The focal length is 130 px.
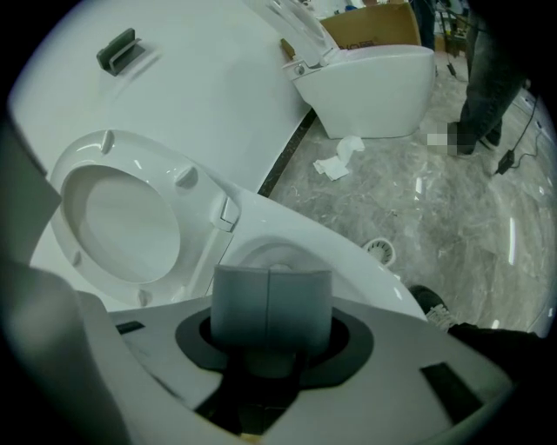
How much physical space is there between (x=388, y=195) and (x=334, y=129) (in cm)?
48.5

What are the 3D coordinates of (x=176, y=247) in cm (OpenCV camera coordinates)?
(-20.5, 5.1, 22.2)

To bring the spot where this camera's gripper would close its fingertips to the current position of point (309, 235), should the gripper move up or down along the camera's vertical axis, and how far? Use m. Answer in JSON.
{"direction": "up", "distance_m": 0.033}

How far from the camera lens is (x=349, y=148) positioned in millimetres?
590

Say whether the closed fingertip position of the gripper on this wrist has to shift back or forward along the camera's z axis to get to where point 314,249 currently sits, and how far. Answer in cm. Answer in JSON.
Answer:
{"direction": "forward", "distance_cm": 6.4}

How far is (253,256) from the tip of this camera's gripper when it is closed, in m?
0.217

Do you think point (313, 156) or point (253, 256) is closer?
point (253, 256)

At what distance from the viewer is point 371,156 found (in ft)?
1.755

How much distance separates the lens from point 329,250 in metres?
0.159

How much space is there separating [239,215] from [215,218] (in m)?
0.055

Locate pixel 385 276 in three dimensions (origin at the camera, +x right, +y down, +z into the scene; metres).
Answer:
(0.118, 0.060, 0.113)

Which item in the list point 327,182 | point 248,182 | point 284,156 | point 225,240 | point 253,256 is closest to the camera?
point 225,240

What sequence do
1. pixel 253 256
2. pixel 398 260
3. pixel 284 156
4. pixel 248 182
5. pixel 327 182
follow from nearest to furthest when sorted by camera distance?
pixel 253 256
pixel 398 260
pixel 327 182
pixel 248 182
pixel 284 156

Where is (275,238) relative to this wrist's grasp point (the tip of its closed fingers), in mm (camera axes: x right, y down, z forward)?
(2, -24, 118)

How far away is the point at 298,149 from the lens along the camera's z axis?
854mm

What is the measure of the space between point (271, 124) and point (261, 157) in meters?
0.216

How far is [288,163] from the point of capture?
2.821 ft

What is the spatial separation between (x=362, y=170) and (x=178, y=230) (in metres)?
0.727

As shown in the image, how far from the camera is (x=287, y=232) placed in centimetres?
20.4

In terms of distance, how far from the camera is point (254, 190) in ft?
2.556

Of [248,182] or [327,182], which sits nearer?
[327,182]

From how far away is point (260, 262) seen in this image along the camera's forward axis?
34.6 centimetres

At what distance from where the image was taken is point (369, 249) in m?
0.403

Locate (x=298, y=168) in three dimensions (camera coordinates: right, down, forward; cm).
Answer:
(12.6, -34.3, 79.1)

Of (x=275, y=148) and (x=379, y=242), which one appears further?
(x=275, y=148)

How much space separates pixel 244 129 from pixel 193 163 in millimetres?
543

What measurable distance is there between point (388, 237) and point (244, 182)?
0.736m
